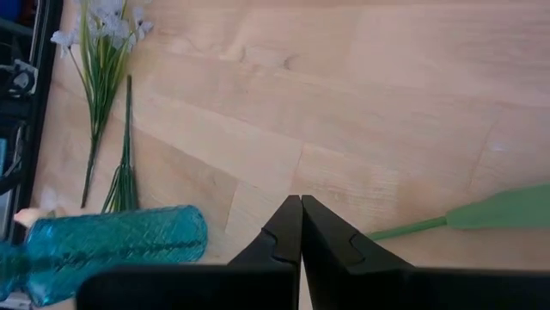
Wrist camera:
**Question:** Along the viewing direction, how far away is the leaf at pixel (x=498, y=211)?
[A] 11 inches
[B] 2 inches
[C] 5 inches
**Answer:** C

**Question:** Can you tell how much farther the camera is from the point at (x=143, y=81) than from the point at (x=407, y=202)?
[A] 7 inches
[B] 5 inches
**Answer:** A

**Question:** Is it the case that the point at (x=104, y=182) is closer to the camera than the point at (x=406, y=195)?
[A] Yes
[B] No
**Answer:** B

**Question:** Looking at this photo, what's the depth of the point at (x=381, y=159)?
[A] 4 inches
[B] 6 inches
**Answer:** B

**Question:** the camera and the point at (x=452, y=118) less than 3 inches apart?
[A] Yes
[B] No
**Answer:** B

**Question:** For the log: distance between the leaf at pixel (x=498, y=211) and the point at (x=143, y=81)?
[A] 14 inches
[B] 9 inches
**Answer:** A

**Question:** From the camera, how far is the point at (x=178, y=185)?
[A] 11 inches
[B] 6 inches
[C] 3 inches
[D] 21 inches
**Answer:** A

